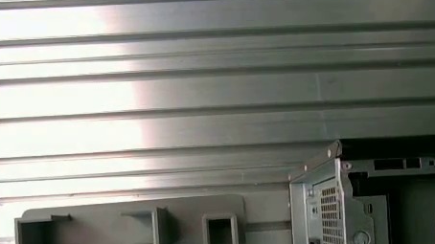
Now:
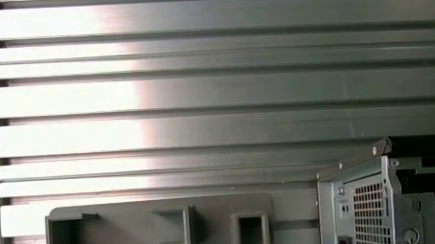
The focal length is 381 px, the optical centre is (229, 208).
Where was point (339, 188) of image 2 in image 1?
[309, 190]
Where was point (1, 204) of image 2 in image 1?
out of view
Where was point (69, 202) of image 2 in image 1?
[42, 204]
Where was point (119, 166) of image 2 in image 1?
[92, 168]
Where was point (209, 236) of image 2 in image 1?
[181, 238]
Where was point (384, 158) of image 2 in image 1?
[337, 161]
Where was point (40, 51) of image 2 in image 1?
[14, 53]
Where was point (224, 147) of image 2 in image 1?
[197, 149]
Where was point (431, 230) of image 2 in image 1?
[383, 233]
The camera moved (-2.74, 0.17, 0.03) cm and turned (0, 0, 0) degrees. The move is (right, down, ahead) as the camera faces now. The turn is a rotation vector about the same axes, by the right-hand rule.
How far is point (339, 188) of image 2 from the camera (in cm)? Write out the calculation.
Match in image 1: (309, 190)
Lens distortion: small
Without the rotation = (309, 190) rotated by (0, 0, 0) degrees = (309, 190)
Parallax in x = 309 - 339 = -30 px
Pixels from centre = 309 - 229 = 80 px
Depth = (focal length * move right - pixels from centre * move ahead) / parallax = (381 * (-2.74) - 80 * 0.03) / (-30) = (-1043.94 - 2.4) / (-30) = -1046.34 / (-30) = 34.9 cm
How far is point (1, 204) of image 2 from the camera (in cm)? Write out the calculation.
Match in image 1: out of view, so can't triangulate
Estimated depth ~ 37.8 cm
